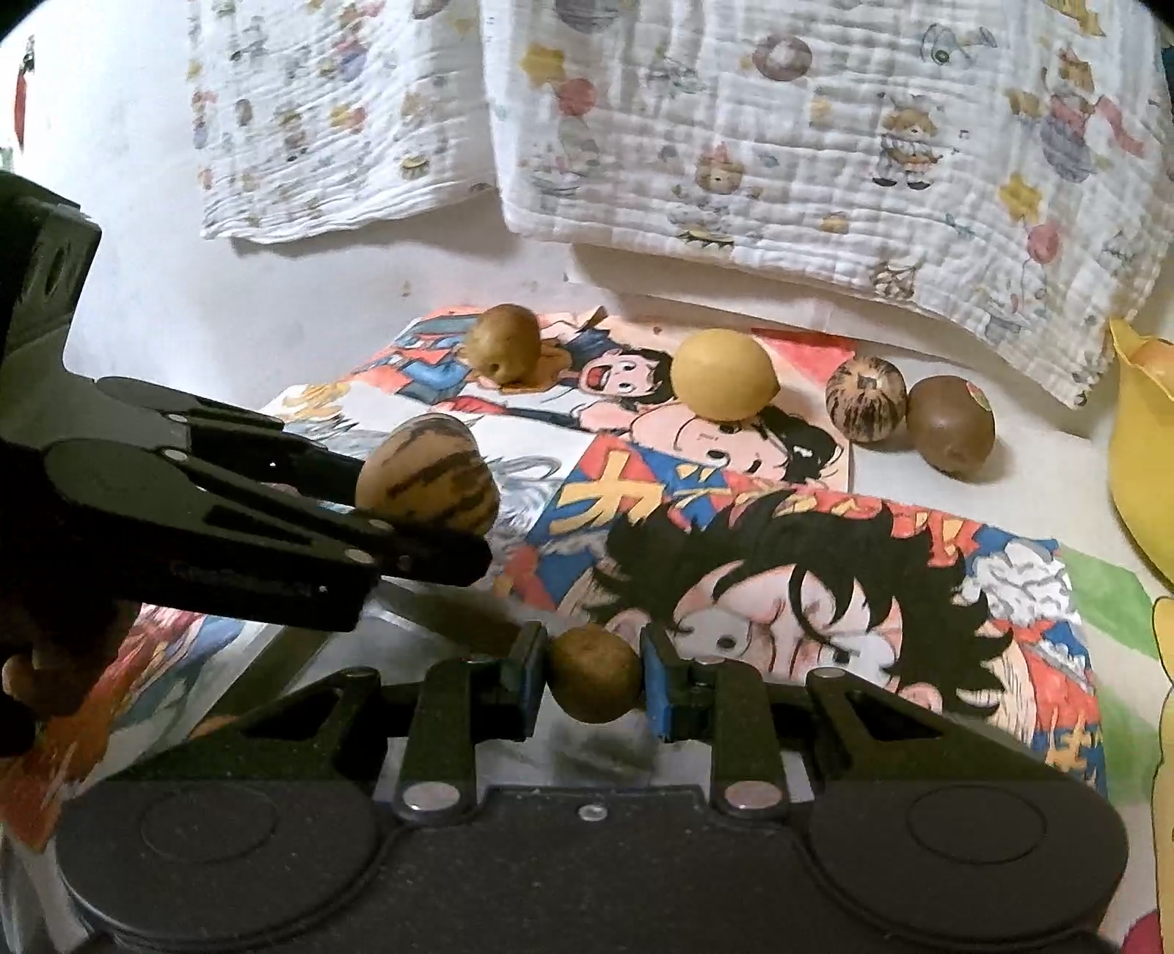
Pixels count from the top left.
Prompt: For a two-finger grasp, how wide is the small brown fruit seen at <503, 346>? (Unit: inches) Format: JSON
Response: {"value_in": 2}

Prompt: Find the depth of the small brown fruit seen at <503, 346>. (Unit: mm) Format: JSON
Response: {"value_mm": 347}

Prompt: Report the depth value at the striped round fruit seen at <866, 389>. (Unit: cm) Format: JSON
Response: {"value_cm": 28}

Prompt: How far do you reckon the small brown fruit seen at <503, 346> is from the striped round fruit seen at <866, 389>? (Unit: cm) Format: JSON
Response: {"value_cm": 23}

